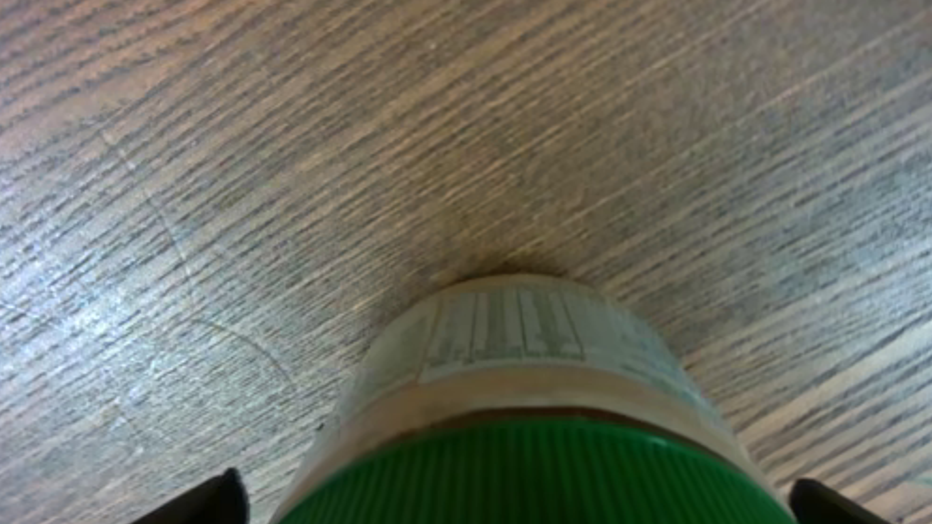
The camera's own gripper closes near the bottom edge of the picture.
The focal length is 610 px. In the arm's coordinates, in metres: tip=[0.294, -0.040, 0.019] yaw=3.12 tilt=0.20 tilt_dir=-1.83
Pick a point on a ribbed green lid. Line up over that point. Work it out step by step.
Ribbed green lid: at (527, 519)
Where the gripper would land: (507, 415)
Offset right in the image ≈ 0.001 m
Offset up in the image ≈ 0.021 m, ignoring height (the point only appears below the landing spot because of the viewpoint)
Image right, in the arm's axes = (cos(yaw), sin(yaw)) = (cos(3.12), sin(3.12)) = (-1.000, 0.022)
Image up, in the arm's axes = (-sin(yaw), cos(yaw)) = (-0.022, -1.000)
Move = offset right * image right + offset up * image up = 0.001 * (-1.000, 0.022) + 0.021 * (-0.022, -1.000) = (-0.001, -0.021) m
Target = tip + move = (0.294, -0.040) + (-0.001, -0.021) = (0.293, -0.061) m
Distance to move = sqrt((-0.001)^2 + (-0.021)^2) = 0.021 m
Lined up before moving (within 0.02 m)? 0.021 >= 0.02, so no
